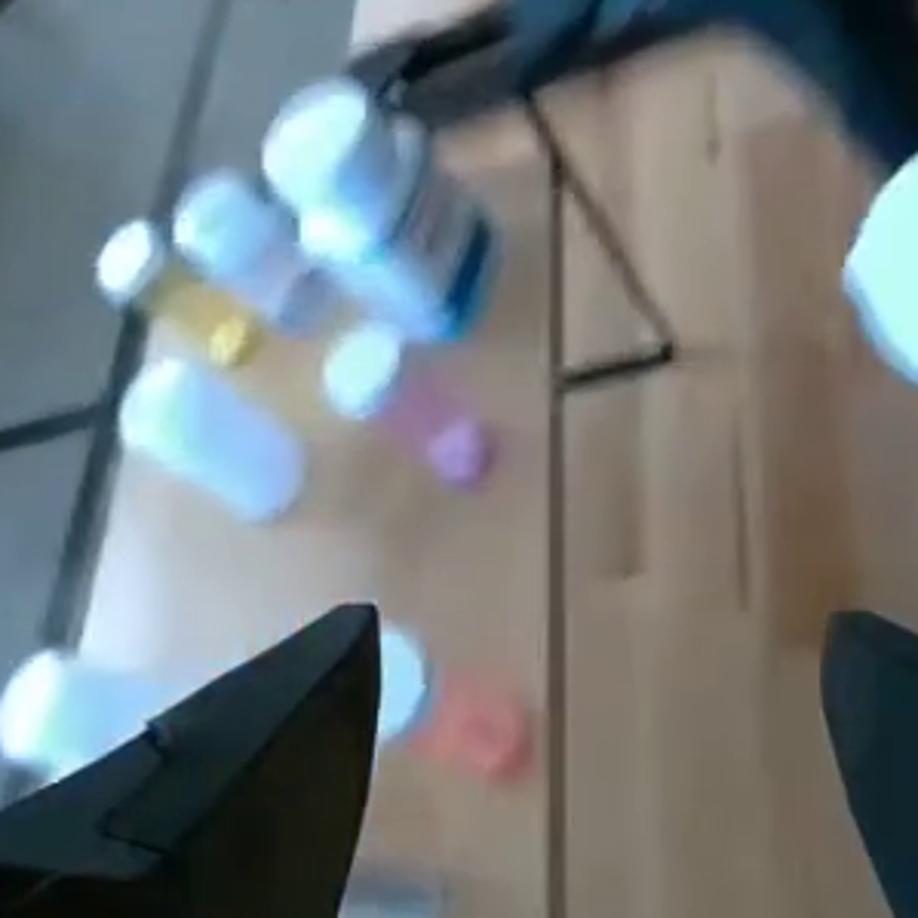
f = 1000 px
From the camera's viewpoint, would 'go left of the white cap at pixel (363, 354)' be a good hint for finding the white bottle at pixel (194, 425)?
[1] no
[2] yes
[2] yes
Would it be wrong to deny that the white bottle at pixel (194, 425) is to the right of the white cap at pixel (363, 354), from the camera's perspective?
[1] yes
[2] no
[2] no
